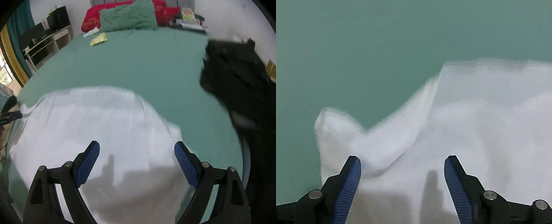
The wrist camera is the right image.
Operator: What depth does the camera see the green bed sheet at column 345, row 34 at?
Robot: 23.0 centimetres
Operator: Distance from the surface at column 524, row 44 to the green bed sheet at column 345, row 34?
Robot: 31.9 centimetres
Operator: How far off is the white garment at column 494, row 130 from whoever took this picture?
Robot: 17.3 centimetres
Operator: How far back from the lens is the surface at column 290, row 138?
Robot: 14.9 centimetres
Operator: Roughly how far is the white garment at column 494, row 130 from the surface at column 290, row 138 in the actual scene?
Robot: 20.2 centimetres
